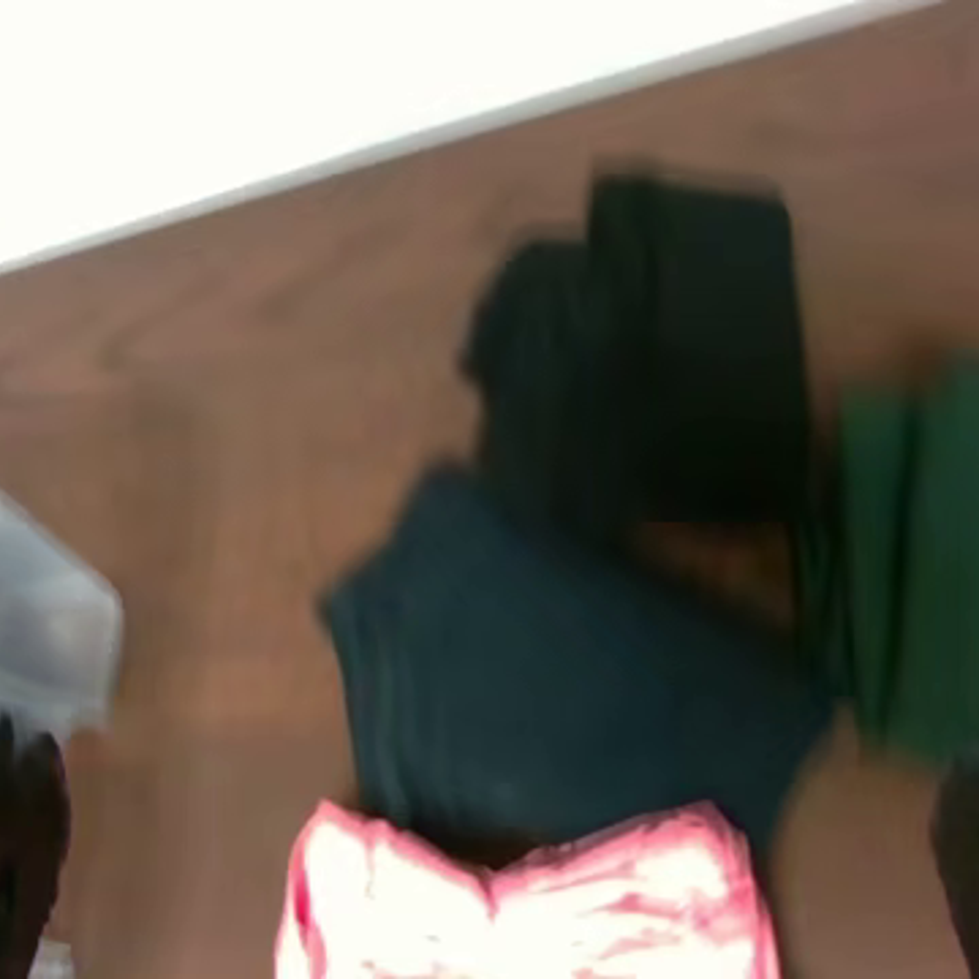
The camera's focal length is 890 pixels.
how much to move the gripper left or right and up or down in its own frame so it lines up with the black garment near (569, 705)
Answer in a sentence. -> To line the gripper up with the black garment near (569, 705) in its own frame, it should move 2.7cm right and 15.2cm down.
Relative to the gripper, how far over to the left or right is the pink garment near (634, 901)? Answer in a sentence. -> The sideways correction needed to align the end effector with the pink garment near (634, 901) is 4.5cm right.
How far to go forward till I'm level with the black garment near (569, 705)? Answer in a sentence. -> The along-axis distance from the fingertips to the black garment near (569, 705) works out to 20.9cm.
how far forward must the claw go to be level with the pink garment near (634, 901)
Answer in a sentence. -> Looking down the gripper's axis, the fingertips are behind the pink garment near (634, 901) by 13.8cm.
